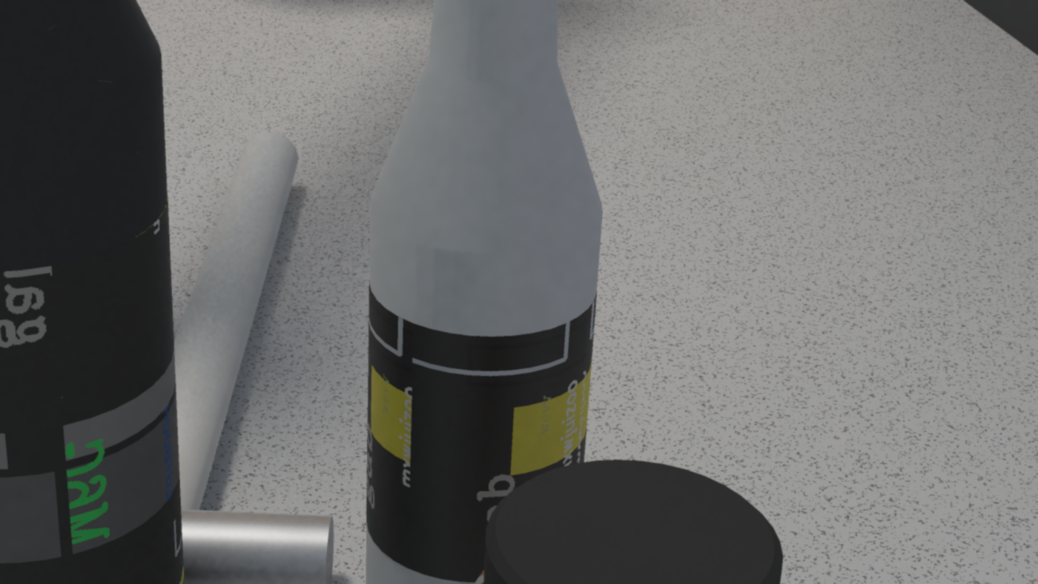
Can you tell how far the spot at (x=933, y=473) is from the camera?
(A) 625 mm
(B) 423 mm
A
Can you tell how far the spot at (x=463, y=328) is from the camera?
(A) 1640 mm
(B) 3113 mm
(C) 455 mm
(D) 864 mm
C
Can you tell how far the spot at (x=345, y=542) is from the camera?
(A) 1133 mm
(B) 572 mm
B
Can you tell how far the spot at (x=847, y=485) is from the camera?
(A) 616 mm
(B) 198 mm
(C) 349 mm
A
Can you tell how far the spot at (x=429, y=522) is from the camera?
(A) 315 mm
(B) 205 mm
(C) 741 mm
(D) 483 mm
D
